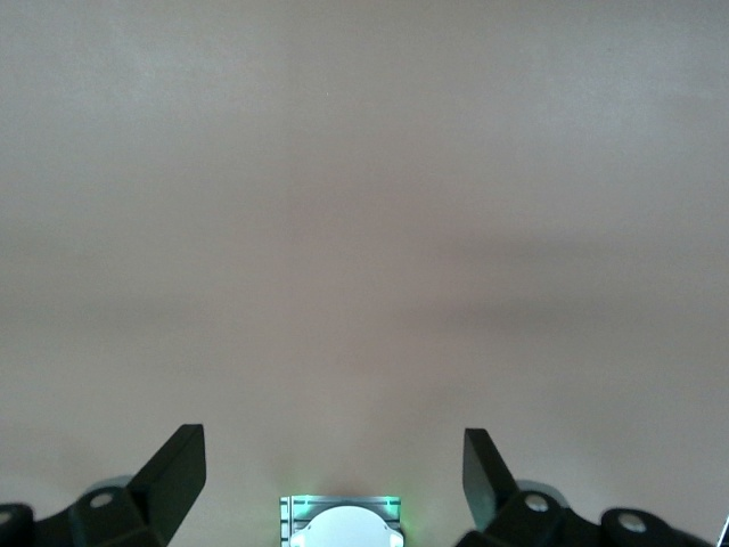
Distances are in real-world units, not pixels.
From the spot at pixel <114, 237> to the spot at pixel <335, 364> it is 34.2 centimeters.
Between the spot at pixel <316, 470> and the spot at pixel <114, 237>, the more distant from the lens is the spot at pixel <316, 470>.
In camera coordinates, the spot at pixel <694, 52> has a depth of 53.0 centimeters.
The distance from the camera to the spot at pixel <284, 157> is 54.8 centimeters.
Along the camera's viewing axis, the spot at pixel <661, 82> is 53.9 centimeters out.
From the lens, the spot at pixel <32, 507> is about 69.9 centimeters away.
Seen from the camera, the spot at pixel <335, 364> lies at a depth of 64.0 centimeters.
